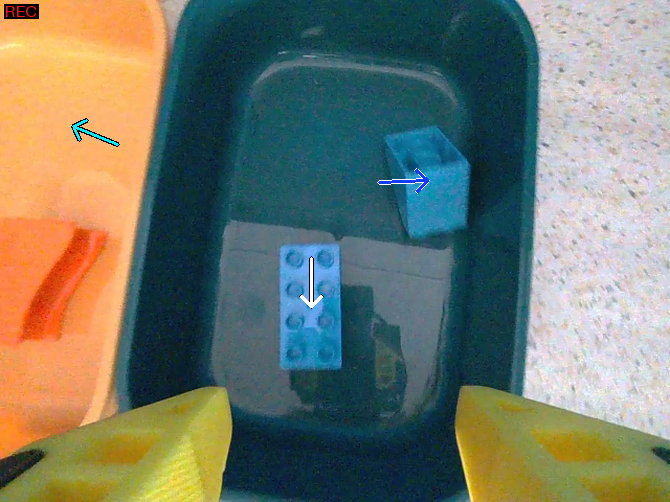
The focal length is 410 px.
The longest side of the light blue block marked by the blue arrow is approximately 2.2 inches.
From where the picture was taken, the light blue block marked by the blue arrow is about 8.1 inches away.
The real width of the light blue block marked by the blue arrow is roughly 1.6 inches.
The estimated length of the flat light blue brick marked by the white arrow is 2.5 inches.
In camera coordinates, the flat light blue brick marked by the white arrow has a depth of 8.3 inches.
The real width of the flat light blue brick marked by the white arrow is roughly 1.2 inches.
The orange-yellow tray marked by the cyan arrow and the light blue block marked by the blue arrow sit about 8.3 inches from each other.
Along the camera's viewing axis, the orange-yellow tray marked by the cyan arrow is 9.6 inches out.
